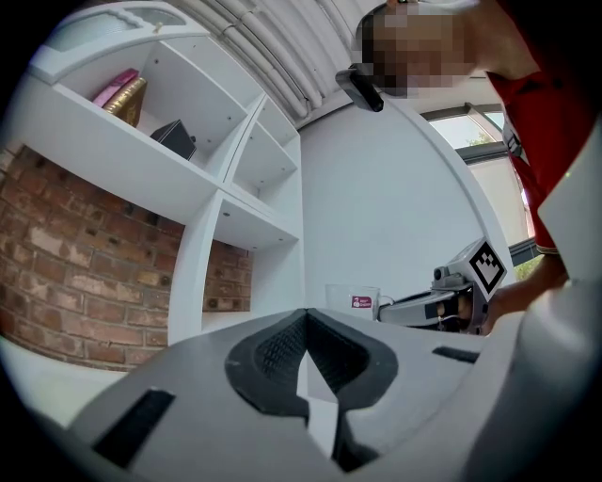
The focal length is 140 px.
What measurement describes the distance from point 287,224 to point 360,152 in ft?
2.849

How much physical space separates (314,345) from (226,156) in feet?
1.193

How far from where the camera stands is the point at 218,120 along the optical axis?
357 mm

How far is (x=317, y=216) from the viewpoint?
2.926 feet

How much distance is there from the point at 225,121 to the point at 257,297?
630mm

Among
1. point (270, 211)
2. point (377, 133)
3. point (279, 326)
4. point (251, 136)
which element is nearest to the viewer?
point (279, 326)

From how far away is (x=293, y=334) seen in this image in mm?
82

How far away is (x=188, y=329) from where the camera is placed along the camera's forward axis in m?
0.157

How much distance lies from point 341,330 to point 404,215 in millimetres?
753

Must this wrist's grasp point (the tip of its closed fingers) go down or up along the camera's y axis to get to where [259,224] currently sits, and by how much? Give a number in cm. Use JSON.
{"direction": "up", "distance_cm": 9.4}

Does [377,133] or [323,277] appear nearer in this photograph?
[323,277]

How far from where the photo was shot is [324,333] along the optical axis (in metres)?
0.079

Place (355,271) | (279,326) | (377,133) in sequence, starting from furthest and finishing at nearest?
1. (377,133)
2. (355,271)
3. (279,326)

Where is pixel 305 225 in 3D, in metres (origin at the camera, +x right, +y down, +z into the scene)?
(0.022, -0.096, 0.920)

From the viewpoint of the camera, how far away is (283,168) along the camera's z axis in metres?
0.582

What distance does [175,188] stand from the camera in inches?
8.92

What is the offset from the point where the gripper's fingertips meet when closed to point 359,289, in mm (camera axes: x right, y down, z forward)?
(64, 8, 53)

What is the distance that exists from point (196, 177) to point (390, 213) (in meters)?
0.784

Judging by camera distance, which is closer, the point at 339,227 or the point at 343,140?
the point at 339,227

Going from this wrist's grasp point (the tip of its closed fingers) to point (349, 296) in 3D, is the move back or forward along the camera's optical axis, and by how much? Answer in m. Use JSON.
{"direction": "forward", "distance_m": 0.053}

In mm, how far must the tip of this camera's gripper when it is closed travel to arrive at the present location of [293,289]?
312

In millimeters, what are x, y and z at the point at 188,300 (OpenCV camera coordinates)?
(-181, 97, 182)

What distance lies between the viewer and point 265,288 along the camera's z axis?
1.543ft

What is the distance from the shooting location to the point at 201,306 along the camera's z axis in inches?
6.86

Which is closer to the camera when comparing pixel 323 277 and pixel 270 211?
pixel 270 211

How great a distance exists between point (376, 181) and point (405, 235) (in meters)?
0.371

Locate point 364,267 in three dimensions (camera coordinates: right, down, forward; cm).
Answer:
(30.2, 13.3, 64.5)
